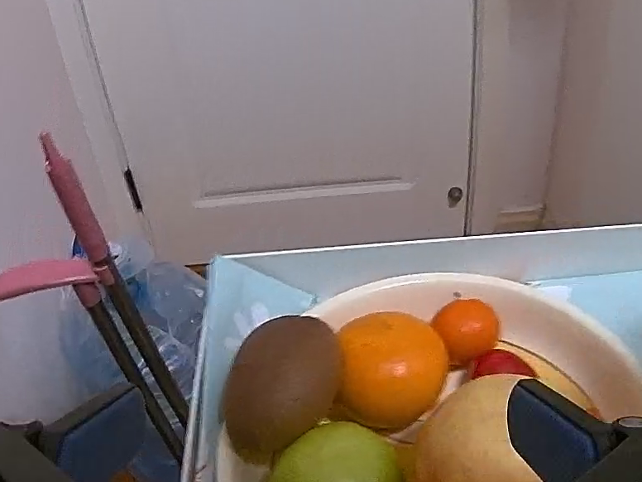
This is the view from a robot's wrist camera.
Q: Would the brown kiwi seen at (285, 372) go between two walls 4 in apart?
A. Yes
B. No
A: A. Yes
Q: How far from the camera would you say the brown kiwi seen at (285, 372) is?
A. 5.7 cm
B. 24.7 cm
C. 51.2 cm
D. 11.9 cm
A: B. 24.7 cm
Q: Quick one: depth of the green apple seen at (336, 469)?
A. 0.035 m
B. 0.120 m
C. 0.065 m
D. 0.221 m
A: D. 0.221 m
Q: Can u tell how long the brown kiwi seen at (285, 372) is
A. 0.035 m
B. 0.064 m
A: B. 0.064 m
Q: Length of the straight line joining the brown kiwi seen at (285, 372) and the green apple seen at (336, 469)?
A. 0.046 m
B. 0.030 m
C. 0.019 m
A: A. 0.046 m
